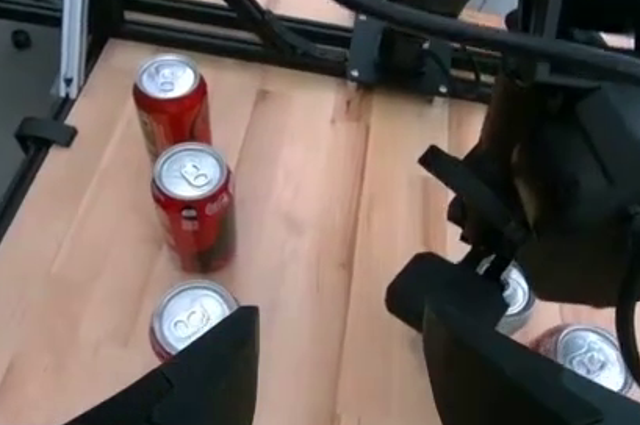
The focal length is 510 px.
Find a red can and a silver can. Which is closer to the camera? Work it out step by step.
Red can: at (169, 85), depth ≈ 43.2 cm
Silver can: at (579, 347), depth ≈ 34.4 cm
Comparison: 34.4 < 43.2
Closer to the camera: silver can
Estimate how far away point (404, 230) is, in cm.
52.4
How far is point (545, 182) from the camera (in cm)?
20.7
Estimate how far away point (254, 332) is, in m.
0.10
